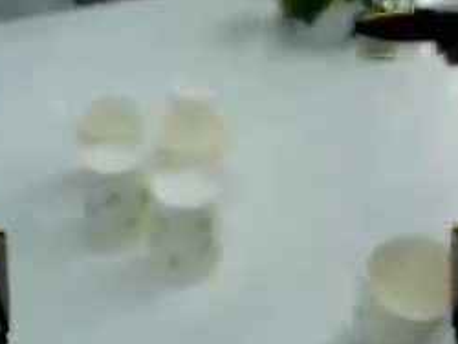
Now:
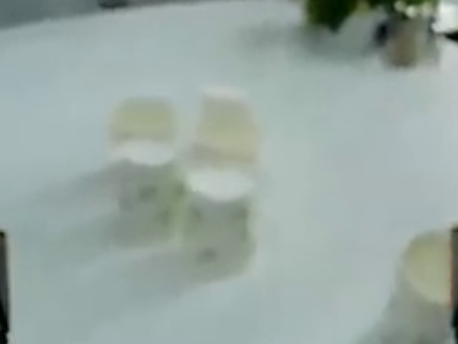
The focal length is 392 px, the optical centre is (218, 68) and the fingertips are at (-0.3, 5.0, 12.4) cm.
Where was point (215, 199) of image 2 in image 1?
[177, 207]
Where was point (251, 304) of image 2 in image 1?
[221, 312]
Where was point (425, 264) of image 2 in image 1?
[390, 275]
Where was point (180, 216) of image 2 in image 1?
[145, 224]
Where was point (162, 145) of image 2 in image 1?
[125, 151]
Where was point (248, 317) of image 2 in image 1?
[215, 325]
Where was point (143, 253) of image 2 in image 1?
[114, 259]
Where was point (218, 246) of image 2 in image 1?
[182, 254]
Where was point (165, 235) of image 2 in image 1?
[133, 241]
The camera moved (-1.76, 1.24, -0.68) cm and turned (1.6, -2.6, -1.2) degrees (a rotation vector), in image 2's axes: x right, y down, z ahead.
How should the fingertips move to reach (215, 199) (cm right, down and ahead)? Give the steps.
In image 1: (177, 207)
Lens distortion: too large to triangulate
Depth ≈ 27.3 cm
Right of the camera ≈ -0.2 cm
Down from the camera ≈ 9.6 cm
From the fingertips = (right, down, depth) - fingertips = (-0.2, 9.6, 27.3) - (-0.3, 5.0, 12.4) = (0.1, 4.6, 14.9) cm
Between the fingers? no
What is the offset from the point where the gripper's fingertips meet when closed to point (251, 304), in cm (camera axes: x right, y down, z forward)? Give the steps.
In image 1: (221, 312)
Lens distortion: too large to triangulate
Depth ≈ 26.8 cm
Right of the camera ≈ 2.7 cm
Down from the camera ≈ 18.7 cm
From the fingertips = (right, down, depth) - fingertips = (2.7, 18.7, 26.8) - (-0.3, 5.0, 12.4) = (3.0, 13.7, 14.4) cm
Between the fingers? no
